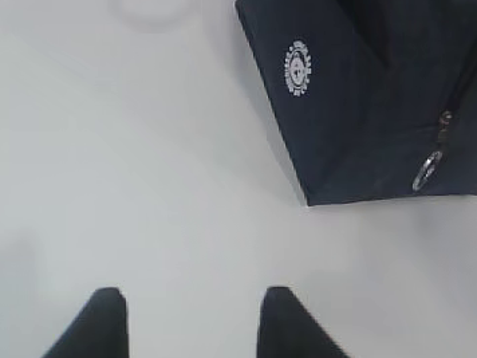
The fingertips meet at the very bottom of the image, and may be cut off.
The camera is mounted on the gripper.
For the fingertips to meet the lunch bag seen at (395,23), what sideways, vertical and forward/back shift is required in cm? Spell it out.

right: ten centimetres / up: three centimetres / forward: twenty-one centimetres

